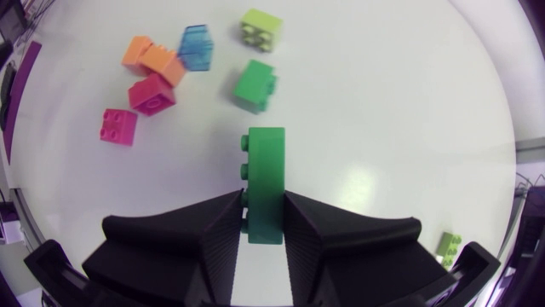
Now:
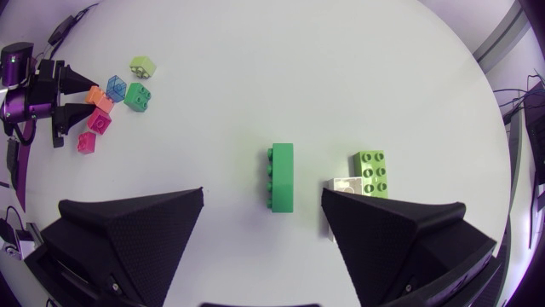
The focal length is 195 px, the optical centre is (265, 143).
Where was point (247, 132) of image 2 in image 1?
[396, 199]
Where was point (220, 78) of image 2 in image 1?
[383, 113]
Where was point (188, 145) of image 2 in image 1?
[334, 200]
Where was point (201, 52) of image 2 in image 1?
[357, 55]
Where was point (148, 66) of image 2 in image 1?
[280, 36]
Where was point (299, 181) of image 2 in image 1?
hidden
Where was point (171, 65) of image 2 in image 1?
[311, 51]
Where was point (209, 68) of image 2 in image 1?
[371, 90]
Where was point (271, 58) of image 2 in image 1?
[426, 111]
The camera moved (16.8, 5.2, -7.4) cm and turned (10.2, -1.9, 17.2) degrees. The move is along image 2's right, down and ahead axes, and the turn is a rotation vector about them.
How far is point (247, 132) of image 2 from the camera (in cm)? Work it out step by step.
Same point in image 1: (396, 199)
Lens distortion: too large to triangulate
Depth by eye: about 21.5 cm
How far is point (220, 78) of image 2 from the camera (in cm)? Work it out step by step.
Same point in image 1: (383, 113)
Lens distortion: too large to triangulate
Depth by eye: about 23.8 cm
